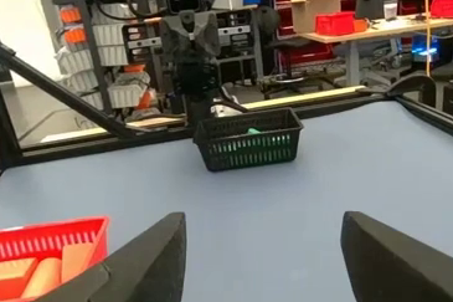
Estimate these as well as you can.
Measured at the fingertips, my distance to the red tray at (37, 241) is 0.32m.
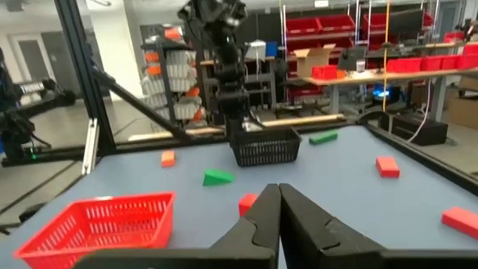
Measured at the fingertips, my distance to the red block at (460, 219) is 0.34m.
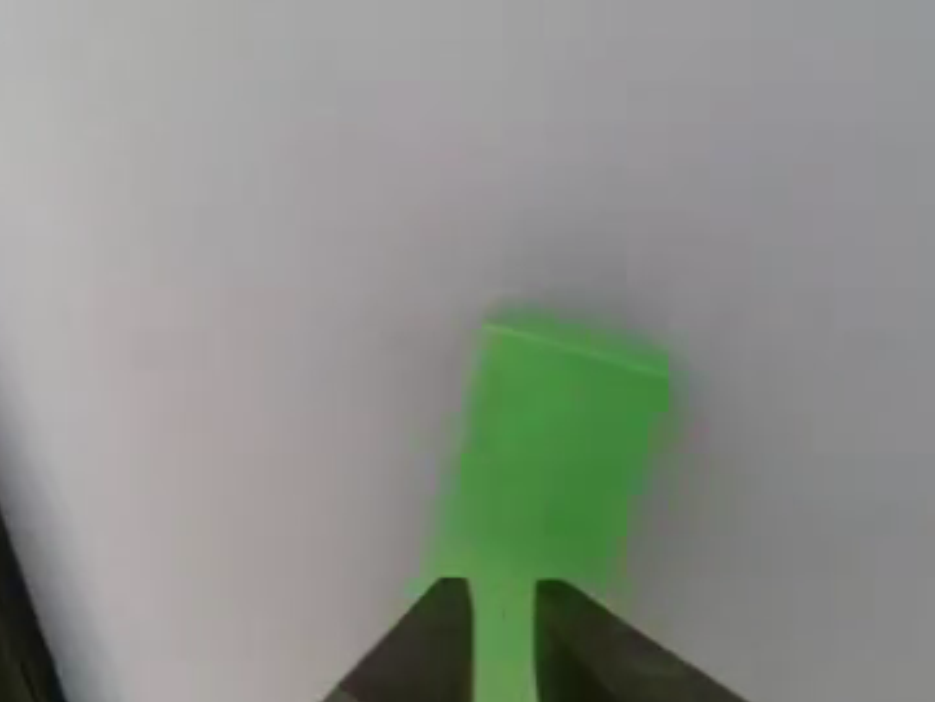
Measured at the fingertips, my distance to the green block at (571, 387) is 0.03m.
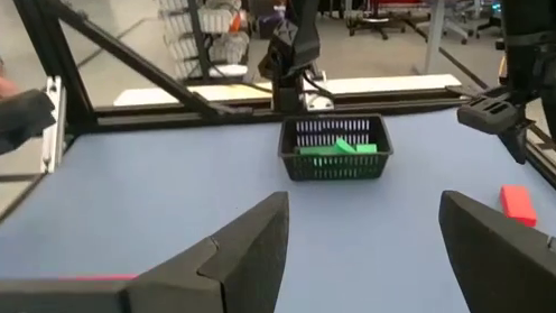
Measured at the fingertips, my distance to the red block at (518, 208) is 0.39m.
